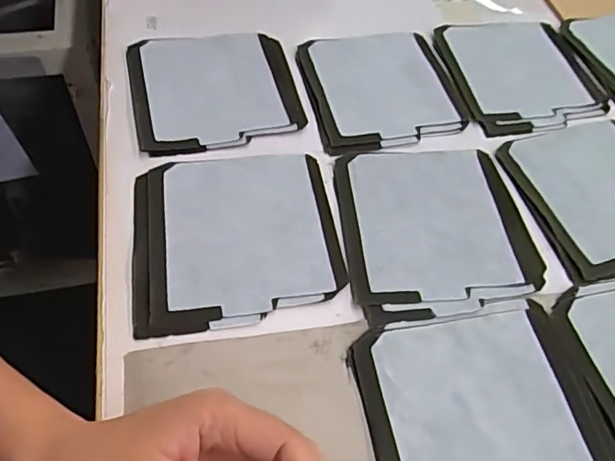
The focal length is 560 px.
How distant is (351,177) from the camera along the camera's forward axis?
16.84 inches

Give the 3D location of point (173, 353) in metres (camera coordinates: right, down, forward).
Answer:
(-0.080, 0.073, 0.334)

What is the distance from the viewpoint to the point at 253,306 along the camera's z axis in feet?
1.163

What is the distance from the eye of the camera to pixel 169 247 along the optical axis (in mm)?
376

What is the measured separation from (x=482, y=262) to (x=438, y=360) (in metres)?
0.086

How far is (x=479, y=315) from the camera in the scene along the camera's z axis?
0.359m

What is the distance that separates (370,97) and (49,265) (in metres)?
0.775

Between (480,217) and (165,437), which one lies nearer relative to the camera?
(165,437)

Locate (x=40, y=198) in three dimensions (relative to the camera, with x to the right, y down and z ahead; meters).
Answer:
(-0.492, -0.058, 1.035)

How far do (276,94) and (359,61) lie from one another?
0.293 ft

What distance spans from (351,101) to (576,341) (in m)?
0.253

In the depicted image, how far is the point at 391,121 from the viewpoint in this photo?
1.500ft

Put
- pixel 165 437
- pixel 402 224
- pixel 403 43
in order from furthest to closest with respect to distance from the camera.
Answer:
pixel 403 43 > pixel 402 224 > pixel 165 437

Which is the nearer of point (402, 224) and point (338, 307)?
point (338, 307)

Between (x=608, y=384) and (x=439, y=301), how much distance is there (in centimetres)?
11.3

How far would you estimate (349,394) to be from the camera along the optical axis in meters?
0.330

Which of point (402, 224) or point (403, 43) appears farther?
point (403, 43)

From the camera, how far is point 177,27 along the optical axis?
0.516 meters

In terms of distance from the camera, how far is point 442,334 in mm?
349

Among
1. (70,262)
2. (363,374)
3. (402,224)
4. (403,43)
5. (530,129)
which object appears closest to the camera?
(363,374)

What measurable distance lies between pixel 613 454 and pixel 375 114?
0.292 metres

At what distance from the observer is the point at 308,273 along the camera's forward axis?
0.376 meters

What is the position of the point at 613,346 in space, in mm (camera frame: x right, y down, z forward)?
(195, 74, 351)
